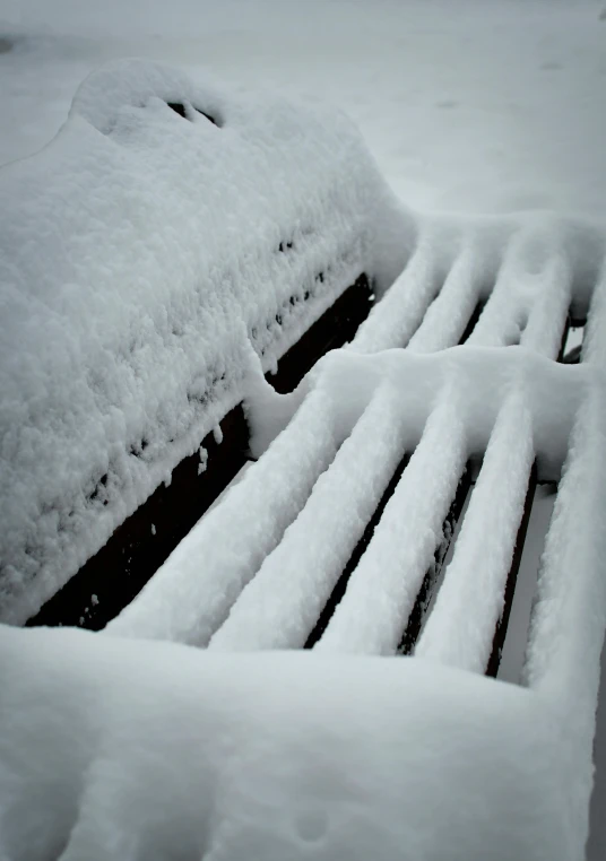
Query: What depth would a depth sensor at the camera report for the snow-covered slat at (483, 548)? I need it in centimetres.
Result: 121 centimetres
